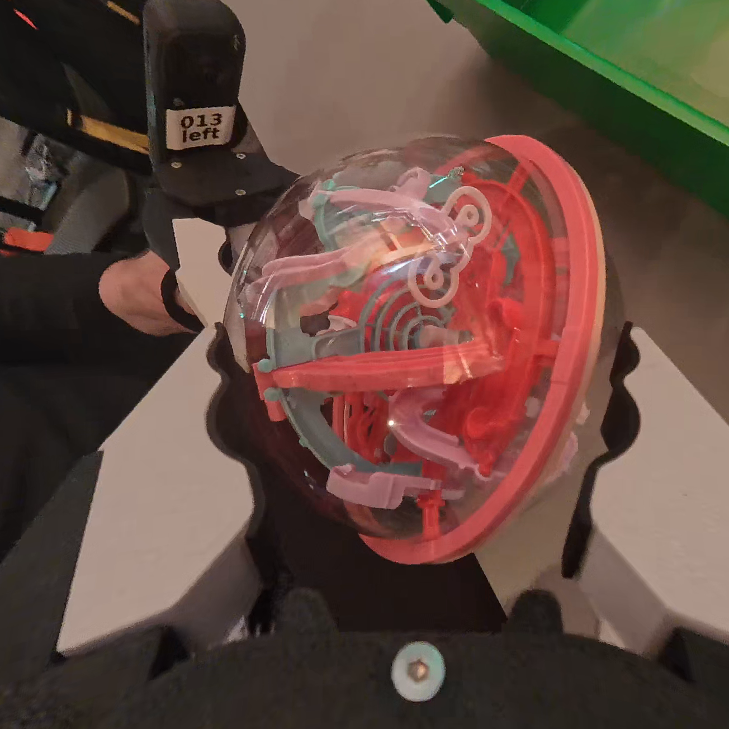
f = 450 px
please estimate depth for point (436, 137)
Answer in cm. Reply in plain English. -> Point (436, 137) lies at roughly 15.2 cm from the camera.
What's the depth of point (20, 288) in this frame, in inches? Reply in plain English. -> In this image, the depth of point (20, 288) is roughly 16.1 in.
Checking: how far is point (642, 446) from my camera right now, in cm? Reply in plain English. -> Looking through the camera, point (642, 446) is about 7.8 cm away.
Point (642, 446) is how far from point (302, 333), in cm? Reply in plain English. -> Between point (302, 333) and point (642, 446), the distance is 9.5 cm.
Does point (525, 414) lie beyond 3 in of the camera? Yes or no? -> Yes.
